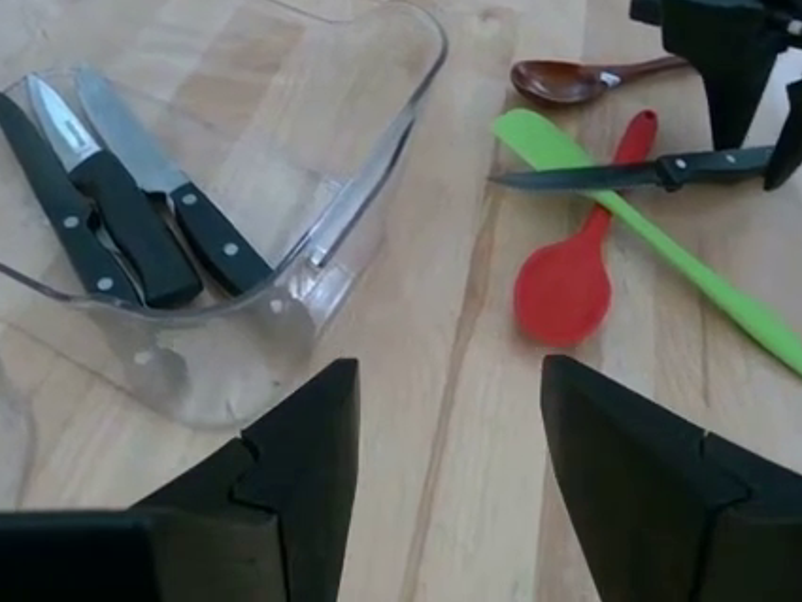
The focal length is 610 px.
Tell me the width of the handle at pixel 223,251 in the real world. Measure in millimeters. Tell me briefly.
About 20 mm.

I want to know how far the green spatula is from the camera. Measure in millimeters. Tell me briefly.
About 322 mm from the camera.

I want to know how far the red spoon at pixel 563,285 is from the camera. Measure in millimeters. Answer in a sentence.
Its depth is about 274 mm.

